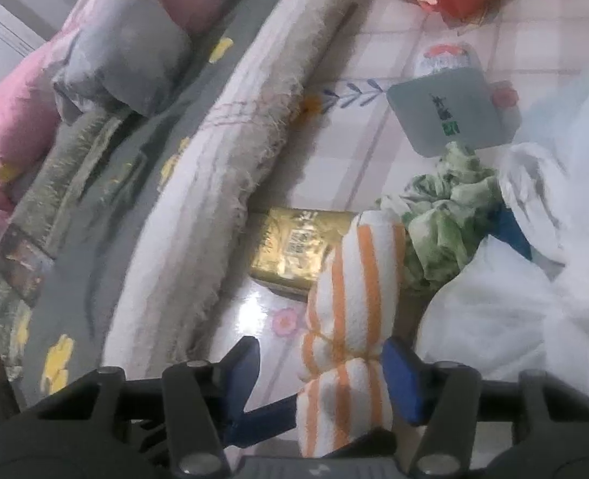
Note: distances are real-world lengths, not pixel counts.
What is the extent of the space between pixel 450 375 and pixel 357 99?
30.6 centimetres

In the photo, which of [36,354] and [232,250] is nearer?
[232,250]

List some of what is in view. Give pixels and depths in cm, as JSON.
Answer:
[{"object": "green scrunchie", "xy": [444, 224], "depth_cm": 19.2}]

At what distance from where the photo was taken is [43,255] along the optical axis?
1.726ft

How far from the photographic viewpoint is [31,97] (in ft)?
2.584

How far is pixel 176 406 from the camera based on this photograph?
76mm

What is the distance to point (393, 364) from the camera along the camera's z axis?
11.2 centimetres

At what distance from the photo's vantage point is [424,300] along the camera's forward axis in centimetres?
21.3

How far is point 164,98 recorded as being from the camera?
0.572m

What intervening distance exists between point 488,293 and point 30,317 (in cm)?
56.2

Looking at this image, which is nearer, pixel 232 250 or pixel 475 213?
pixel 475 213

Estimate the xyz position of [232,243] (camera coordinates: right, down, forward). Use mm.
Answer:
(-49, 3, 317)

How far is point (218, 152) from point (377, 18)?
0.241 metres

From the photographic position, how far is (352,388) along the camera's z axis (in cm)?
17.5

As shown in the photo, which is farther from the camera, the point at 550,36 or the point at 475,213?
the point at 550,36

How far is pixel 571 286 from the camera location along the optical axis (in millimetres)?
97

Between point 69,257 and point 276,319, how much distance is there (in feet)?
1.193

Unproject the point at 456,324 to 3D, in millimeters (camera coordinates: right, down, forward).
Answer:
(61, 32, 143)
